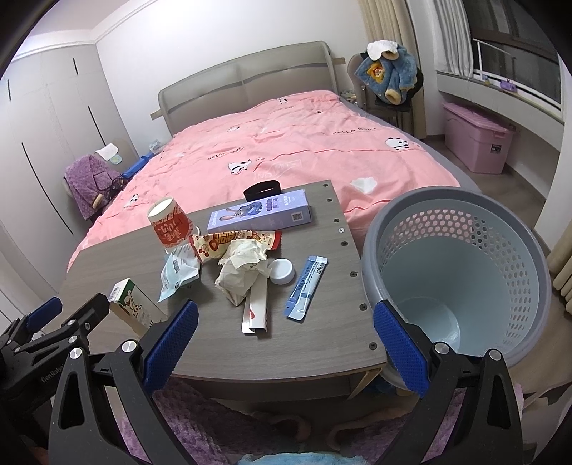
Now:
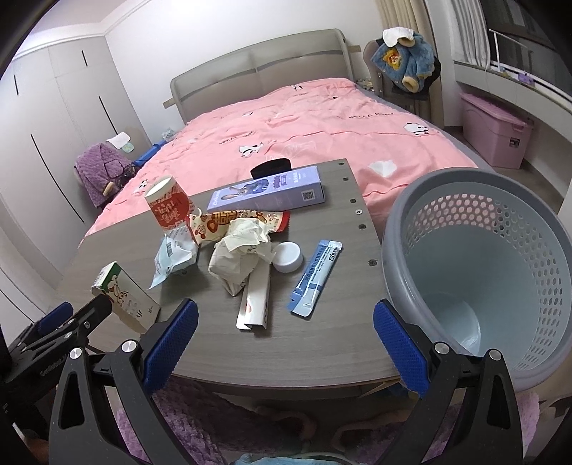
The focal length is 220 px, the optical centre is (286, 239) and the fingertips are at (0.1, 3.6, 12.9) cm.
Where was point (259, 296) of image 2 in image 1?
[260, 305]
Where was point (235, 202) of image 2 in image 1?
[233, 223]
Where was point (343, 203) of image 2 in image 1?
[328, 223]
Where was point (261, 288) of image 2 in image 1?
[261, 298]
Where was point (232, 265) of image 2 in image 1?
[237, 280]
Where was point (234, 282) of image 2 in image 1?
[238, 293]
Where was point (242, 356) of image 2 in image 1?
[244, 355]
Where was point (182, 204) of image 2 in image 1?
[182, 224]
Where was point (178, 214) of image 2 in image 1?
[179, 233]
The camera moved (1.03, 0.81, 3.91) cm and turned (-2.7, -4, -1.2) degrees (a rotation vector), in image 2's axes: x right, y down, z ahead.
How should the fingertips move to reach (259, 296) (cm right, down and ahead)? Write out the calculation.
In image 1: (260, 305)
Lens distortion: small
Without the rotation = (260, 305) rotated by (2.7, 4, 1.2) degrees = (274, 293)
Shift in x = 274 − 259 = 15 px
Pixels from centre = 274 − 286 = -12 px
Depth = (focal length × move right − pixels from centre × move ahead) / shift = (220 × 1.03 − (-12) × 3.91) / 15 = (226.6 − (-46.92)) / 15 = 273.52 / 15 = 18.2 cm
Right of the camera ≈ -2.3 cm
Down from the camera ≈ 4.9 cm
Offset = (right, down, depth) − fingertips = (-2.3, 4.9, 18.2) − (0.1, 3.6, 12.9) = (-2.4, 1.3, 5.3) cm
Between the fingers? no
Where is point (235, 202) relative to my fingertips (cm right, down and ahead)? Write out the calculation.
In image 1: (233, 223)
Lens distortion: small
Without the rotation = (233, 223) rotated by (2.7, 4, 1.2) degrees = (249, 212)
Shift in x = 249 − 235 = 14 px
Pixels from centre = 249 − 286 = -37 px
Depth = (focal length × move right − pixels from centre × move ahead) / shift = (220 × 1.03 − (-37) × 3.91) / 14 = (226.6 − (-144.67)) / 14 = 371.27 / 14 = 26.5 cm
Right of the camera ≈ -6.3 cm
Down from the camera ≈ -4.6 cm
Offset = (right, down, depth) − fingertips = (-6.3, -4.6, 26.5) − (0.1, 3.6, 12.9) = (-6.4, -8.2, 13.6) cm
Between the fingers? no
